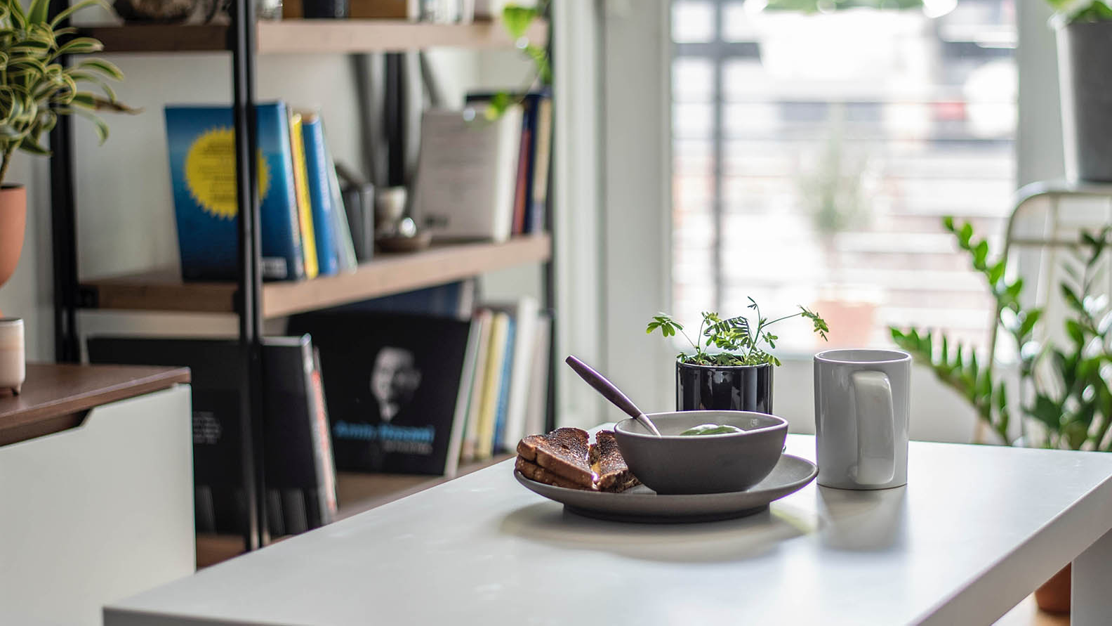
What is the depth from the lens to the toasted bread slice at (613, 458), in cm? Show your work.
Opposite edges: (597, 432), (626, 489)
Actual size parallel to the image plane ≈ 5.3 cm
Size in the image = √((626 − 597)² + (489 − 432)²) = 64 px
Focal length ≈ 1470 px
Depth = focal length × actual size ÷ size in the image = 1470 × 5.3 ÷ 64 = 121.7 cm
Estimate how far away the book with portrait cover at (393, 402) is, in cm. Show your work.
Opposite edges: (288, 333), (476, 333)
Actual size parallel to the image plane ≈ 32.2 cm
Size in the image = 476 − 288 = 188 px
Depth = focal length × actual size ÷ size in the image = 1470 × 32.2 ÷ 188 = 251.8 cm
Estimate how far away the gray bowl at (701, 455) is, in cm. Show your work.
Opposite edges: (616, 442), (787, 436)
Actual size parallel to the image plane ≈ 13.2 cm
Size in the image = √((787 − 616)² + (442 − 436)²) = 171 px
Depth = focal length × actual size ÷ size in the image = 1470 × 13.2 ÷ 171 = 113.5 cm
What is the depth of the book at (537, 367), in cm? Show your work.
Opposite edges: (549, 317), (534, 434)
Actual size parallel to the image plane ≈ 22.6 cm
Size in the image = √((549 − 534)² + (434 − 317)²) = 118 px
Depth = focal length × actual size ÷ size in the image = 1470 × 22.6 ÷ 118 = 281.5 cm
